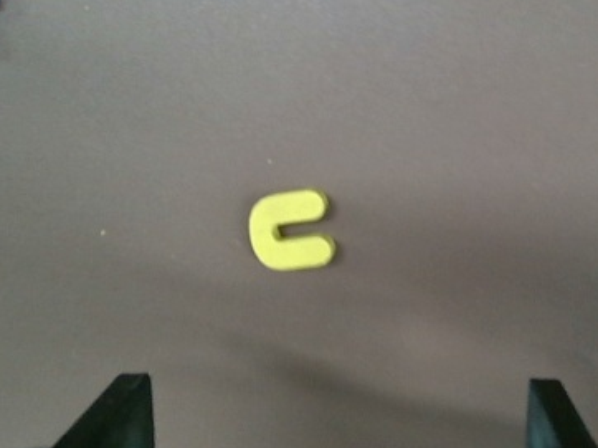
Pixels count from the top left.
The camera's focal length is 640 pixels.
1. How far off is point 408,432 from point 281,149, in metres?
Approximately 0.100 m.
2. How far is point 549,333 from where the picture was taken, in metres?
Point 549,333 sits about 0.195 m away.
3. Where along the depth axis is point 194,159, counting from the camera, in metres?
Close to 0.208 m.
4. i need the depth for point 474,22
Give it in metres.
Roughly 0.181 m.
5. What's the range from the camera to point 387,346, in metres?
I'd estimate 0.207 m.
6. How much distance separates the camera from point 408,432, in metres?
It's roughly 0.212 m from the lens.
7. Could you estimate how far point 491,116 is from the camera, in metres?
It's about 0.186 m away.
